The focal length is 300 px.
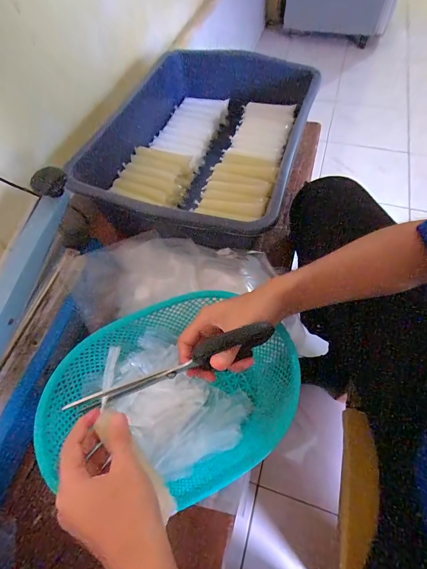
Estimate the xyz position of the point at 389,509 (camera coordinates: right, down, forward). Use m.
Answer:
(0.239, 0.306, 0.411)

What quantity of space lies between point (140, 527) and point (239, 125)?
30.10 inches

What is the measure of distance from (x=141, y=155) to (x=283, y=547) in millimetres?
839

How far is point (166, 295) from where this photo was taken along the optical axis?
49.8cm

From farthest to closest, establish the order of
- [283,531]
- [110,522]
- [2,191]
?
[283,531] > [2,191] > [110,522]

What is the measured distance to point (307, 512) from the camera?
61.2 cm

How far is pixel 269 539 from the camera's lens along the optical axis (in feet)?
1.955

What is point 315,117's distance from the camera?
1.545m

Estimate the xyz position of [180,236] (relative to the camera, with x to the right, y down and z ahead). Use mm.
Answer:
(-53, -76, 482)

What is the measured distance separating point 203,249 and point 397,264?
11.25 inches

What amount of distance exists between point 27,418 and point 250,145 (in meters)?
0.630

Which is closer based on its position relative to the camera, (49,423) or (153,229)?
(49,423)

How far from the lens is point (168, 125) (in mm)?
742

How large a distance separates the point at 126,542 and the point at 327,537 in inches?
20.92

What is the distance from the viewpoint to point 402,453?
441 millimetres

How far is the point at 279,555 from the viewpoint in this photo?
1.908 ft

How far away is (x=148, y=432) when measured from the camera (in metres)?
0.402

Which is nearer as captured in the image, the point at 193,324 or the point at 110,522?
the point at 110,522

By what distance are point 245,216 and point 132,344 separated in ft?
0.894

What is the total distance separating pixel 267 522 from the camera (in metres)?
0.613

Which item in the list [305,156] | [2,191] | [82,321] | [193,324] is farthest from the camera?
[305,156]

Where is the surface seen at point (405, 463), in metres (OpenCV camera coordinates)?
(0.272, 0.254, 0.431)

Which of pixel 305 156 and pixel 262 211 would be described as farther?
pixel 305 156
